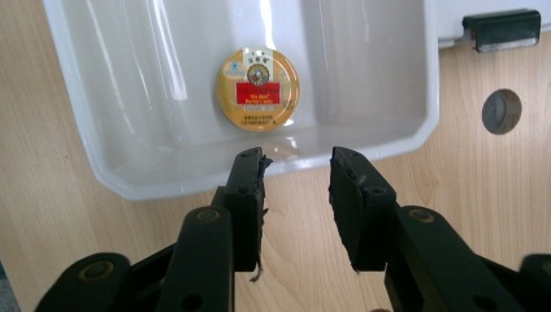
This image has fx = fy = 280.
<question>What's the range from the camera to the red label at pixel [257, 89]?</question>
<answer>23.2 centimeters.</answer>
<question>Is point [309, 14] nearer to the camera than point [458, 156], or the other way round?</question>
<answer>Point [309, 14] is nearer.</answer>
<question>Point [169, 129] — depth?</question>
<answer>Estimated at 24.8 centimeters.</answer>
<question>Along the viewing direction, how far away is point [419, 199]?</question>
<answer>About 30.5 centimeters from the camera.</answer>
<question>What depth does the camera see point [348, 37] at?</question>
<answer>25.0 centimeters or so.</answer>
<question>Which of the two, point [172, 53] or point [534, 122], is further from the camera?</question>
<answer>That's point [534, 122].</answer>
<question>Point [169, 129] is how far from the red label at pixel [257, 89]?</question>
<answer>Estimated: 8.6 centimeters.</answer>
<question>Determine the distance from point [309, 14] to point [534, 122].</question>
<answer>About 28.2 centimeters, straight-line.</answer>
